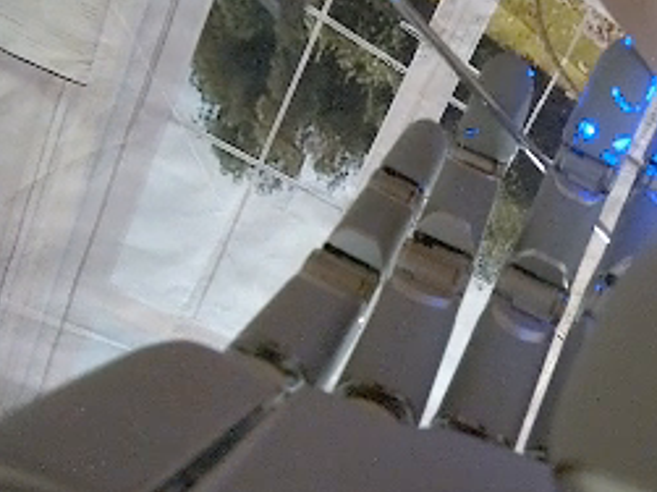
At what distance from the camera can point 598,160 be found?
0.130m

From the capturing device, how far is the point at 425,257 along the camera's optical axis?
0.417 ft

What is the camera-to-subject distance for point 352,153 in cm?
54.6

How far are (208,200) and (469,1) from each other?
0.281 metres

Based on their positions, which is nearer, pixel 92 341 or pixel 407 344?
pixel 407 344

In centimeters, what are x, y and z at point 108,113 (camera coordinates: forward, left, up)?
(57.0, 16.7, 9.8)

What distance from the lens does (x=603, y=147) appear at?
0.427ft

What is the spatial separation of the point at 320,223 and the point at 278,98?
0.106 m

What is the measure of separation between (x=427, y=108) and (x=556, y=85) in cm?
11.8

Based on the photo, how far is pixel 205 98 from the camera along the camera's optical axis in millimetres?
553

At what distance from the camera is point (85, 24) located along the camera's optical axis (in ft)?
1.796

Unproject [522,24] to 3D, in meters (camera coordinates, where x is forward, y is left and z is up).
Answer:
(0.491, -0.166, 0.178)

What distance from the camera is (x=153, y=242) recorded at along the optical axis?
23.73 inches

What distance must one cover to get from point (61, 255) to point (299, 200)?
213mm

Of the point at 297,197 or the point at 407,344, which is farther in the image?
the point at 297,197

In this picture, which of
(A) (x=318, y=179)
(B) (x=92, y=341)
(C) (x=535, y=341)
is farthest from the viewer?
(B) (x=92, y=341)

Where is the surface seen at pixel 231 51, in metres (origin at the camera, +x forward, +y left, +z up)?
(0.536, 0.069, 0.146)

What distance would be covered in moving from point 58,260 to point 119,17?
209 millimetres

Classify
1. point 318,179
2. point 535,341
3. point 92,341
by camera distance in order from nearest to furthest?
point 535,341, point 318,179, point 92,341

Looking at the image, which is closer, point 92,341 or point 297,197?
point 297,197

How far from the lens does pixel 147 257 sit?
609 mm

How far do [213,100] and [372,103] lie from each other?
0.131 m

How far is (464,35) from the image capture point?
1.646 ft
